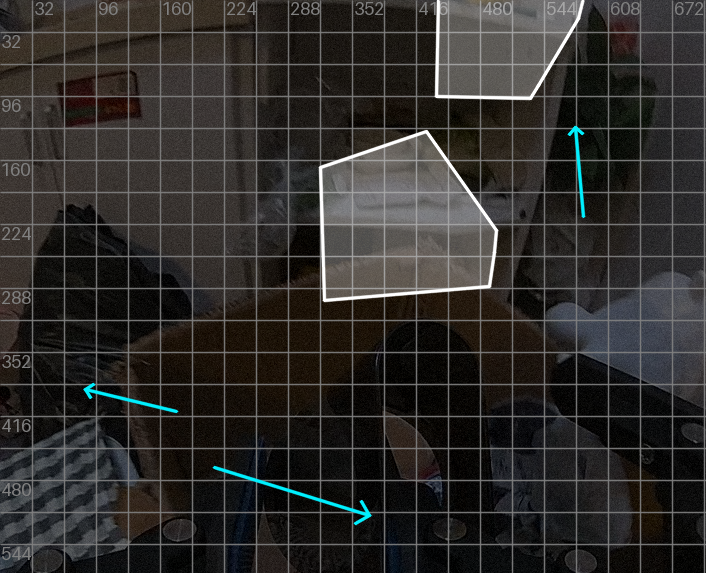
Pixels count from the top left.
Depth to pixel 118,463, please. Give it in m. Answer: 0.253
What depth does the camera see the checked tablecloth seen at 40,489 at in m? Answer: 0.228
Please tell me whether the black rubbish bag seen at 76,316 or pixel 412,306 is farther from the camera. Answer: black rubbish bag seen at 76,316
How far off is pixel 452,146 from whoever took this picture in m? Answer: 0.826
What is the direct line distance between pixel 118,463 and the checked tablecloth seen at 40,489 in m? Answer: 0.065
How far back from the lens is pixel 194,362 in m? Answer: 0.244
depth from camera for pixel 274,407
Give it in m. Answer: 0.308
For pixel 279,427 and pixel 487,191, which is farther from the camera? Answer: pixel 487,191
